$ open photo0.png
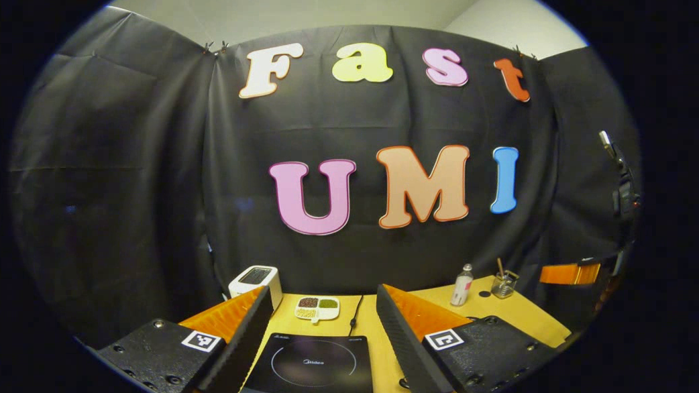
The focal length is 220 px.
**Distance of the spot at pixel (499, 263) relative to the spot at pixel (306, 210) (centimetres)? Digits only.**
79.6

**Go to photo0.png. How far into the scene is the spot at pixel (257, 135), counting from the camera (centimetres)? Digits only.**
71.9

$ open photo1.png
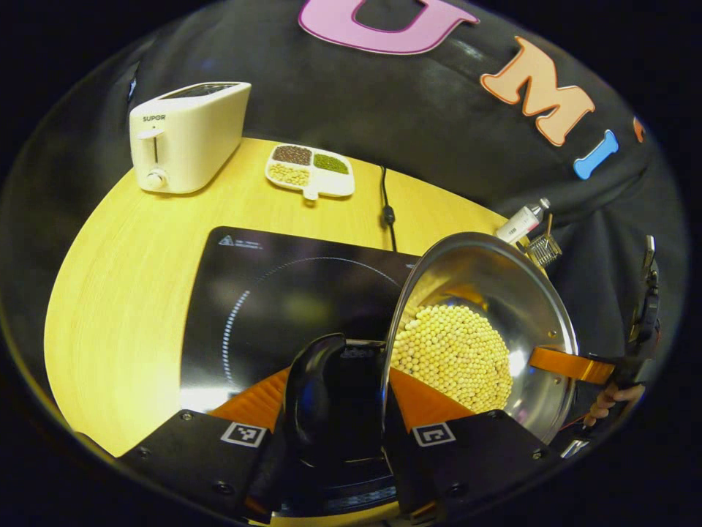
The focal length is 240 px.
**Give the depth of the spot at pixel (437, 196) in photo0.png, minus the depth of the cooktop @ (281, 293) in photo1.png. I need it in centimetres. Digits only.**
51.8

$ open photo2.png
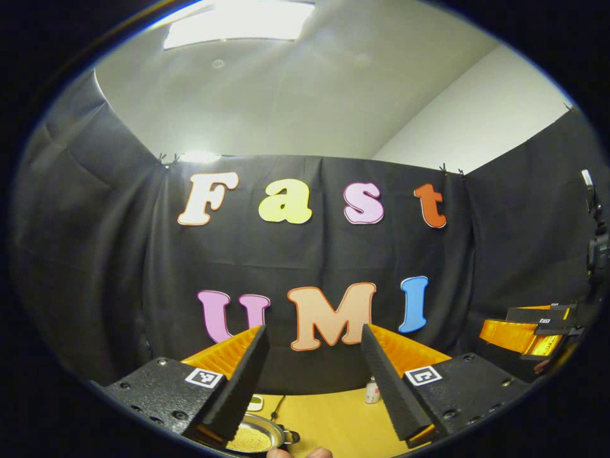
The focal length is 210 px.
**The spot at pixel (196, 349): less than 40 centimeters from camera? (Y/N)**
N

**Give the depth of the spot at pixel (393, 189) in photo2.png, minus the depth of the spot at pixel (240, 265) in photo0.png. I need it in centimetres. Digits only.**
13.5

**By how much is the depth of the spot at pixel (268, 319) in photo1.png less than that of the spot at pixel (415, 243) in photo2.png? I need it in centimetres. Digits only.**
63.6

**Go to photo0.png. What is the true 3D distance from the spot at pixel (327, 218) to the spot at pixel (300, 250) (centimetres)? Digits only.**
18.0

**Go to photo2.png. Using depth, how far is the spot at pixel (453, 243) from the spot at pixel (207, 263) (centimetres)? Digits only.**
114.0

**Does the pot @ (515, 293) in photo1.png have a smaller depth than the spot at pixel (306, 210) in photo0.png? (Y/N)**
Y

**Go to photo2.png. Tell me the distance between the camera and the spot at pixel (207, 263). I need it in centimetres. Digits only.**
76.9

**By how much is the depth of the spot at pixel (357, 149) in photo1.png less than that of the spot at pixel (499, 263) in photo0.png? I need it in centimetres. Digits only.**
19.0

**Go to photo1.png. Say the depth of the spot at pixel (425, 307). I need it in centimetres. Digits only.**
20.5

